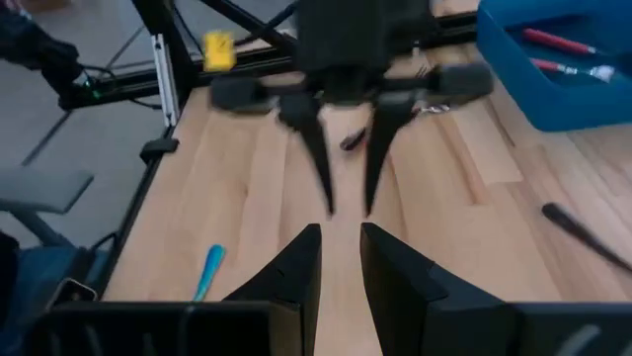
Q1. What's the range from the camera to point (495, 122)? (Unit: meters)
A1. roughly 0.410 meters

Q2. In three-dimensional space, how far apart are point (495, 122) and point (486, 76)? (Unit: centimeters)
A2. roughly 25.8 centimeters

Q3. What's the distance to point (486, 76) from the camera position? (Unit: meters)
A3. roughly 0.188 meters

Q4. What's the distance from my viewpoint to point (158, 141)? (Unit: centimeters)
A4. roughly 50.3 centimeters

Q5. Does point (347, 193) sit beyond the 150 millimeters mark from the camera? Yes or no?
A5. yes

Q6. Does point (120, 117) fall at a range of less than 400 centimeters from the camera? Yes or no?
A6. yes

